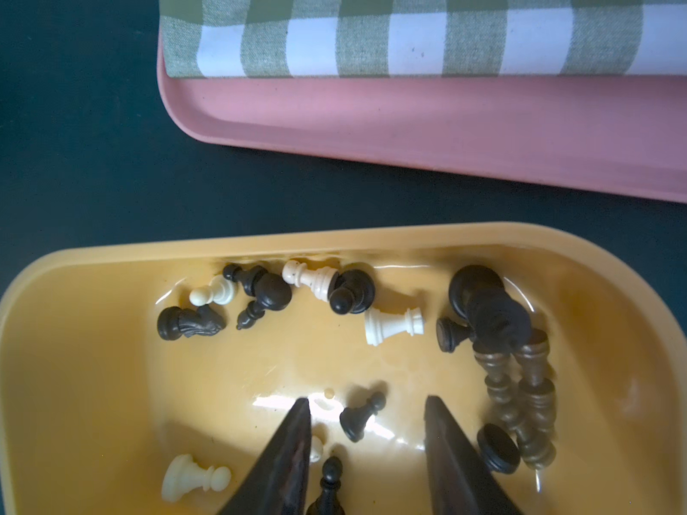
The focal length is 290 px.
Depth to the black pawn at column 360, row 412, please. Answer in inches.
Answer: About 6.0 inches
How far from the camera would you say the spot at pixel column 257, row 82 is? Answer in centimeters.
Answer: About 15.2 centimeters
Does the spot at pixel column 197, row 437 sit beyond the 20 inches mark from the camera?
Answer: No
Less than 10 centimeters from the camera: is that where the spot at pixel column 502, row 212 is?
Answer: No
